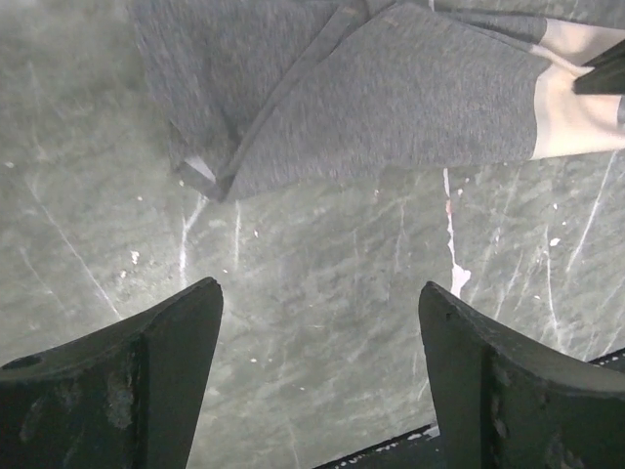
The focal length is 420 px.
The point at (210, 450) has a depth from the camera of 11.9 inches.
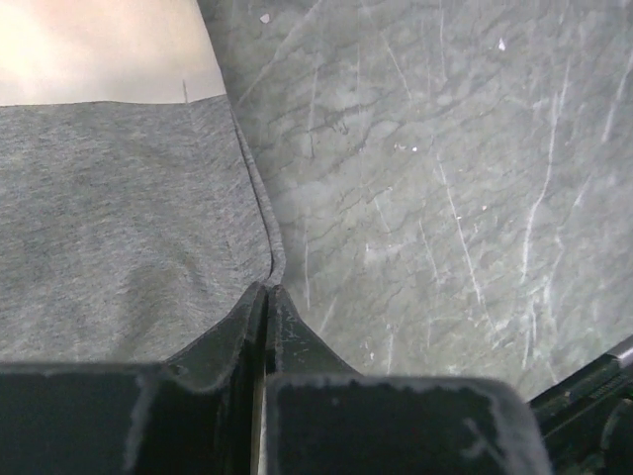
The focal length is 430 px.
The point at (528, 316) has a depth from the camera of 10.6 inches.
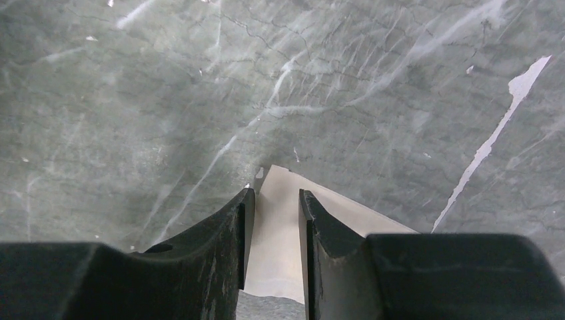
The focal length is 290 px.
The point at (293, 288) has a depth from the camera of 7.0 inches.
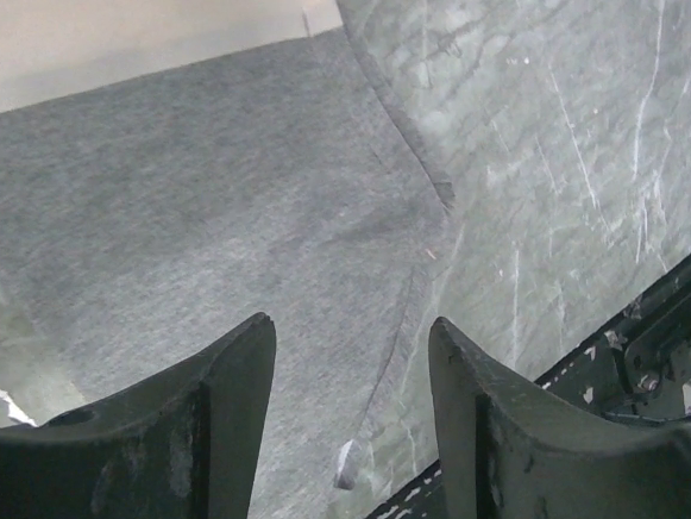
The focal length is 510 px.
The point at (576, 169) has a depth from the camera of 11.0 inches.
